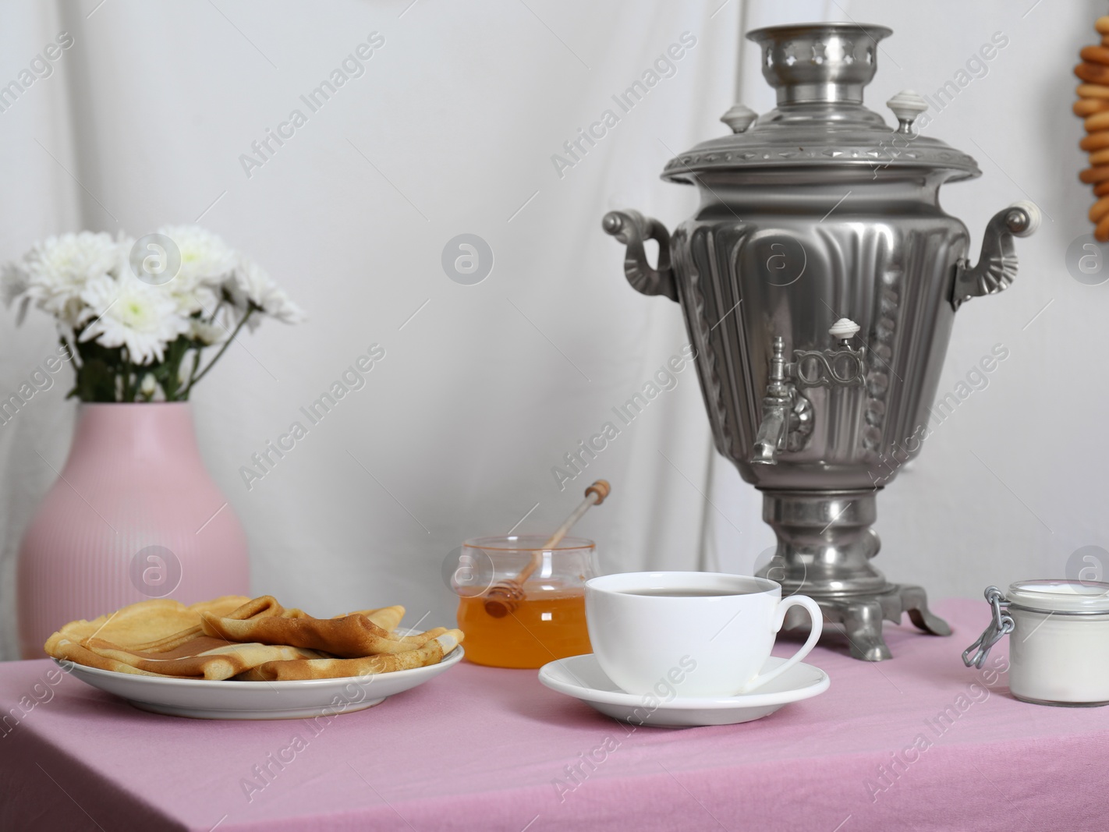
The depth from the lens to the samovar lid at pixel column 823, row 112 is 115 centimeters.
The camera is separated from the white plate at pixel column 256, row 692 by 88 centimeters.
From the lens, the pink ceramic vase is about 116 centimeters away.
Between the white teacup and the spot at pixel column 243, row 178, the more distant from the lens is the spot at pixel column 243, row 178.
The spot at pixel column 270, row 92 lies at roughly 154 centimeters from the camera.
